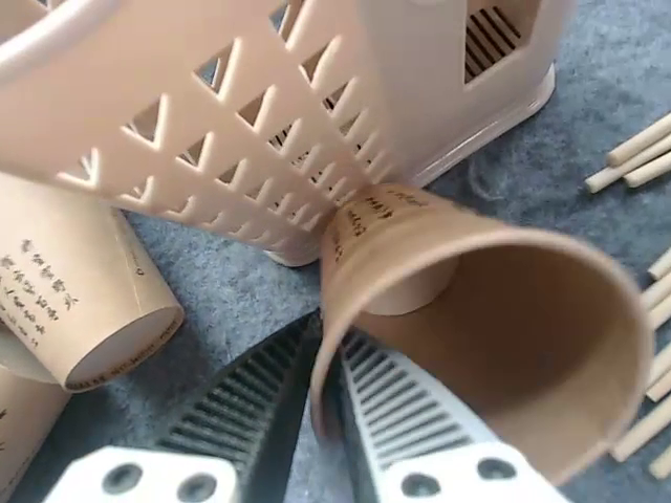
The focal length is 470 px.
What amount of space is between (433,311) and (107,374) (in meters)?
0.141

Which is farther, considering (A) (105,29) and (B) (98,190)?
(B) (98,190)

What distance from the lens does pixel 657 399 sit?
16.4 centimetres

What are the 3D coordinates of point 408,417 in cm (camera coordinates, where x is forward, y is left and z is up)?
(9.2, -1.4, -3.2)

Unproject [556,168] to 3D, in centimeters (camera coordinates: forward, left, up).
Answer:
(18.8, -8.8, 3.3)

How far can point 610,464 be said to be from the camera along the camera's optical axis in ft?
0.552

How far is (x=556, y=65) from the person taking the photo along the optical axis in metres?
0.195

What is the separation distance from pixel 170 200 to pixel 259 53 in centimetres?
4.2

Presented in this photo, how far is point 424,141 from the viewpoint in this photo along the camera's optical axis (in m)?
0.165

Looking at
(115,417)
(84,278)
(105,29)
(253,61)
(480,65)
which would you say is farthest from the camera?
(115,417)

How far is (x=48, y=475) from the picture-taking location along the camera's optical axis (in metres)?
0.227

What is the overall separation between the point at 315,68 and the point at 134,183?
0.142ft

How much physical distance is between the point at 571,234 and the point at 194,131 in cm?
15.0

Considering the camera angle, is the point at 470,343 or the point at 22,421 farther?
the point at 22,421

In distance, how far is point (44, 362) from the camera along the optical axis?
17.9 cm

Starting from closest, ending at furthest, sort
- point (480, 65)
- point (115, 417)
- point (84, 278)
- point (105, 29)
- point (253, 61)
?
1. point (105, 29)
2. point (253, 61)
3. point (480, 65)
4. point (84, 278)
5. point (115, 417)

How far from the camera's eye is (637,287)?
6.86 inches

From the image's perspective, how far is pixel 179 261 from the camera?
227 mm

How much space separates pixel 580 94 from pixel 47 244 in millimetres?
213

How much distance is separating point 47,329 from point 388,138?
0.452 feet

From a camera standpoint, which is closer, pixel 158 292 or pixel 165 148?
pixel 165 148

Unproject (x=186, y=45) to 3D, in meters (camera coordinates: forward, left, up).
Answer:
(0.071, 0.022, 0.031)

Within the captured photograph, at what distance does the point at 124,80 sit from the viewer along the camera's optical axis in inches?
2.77
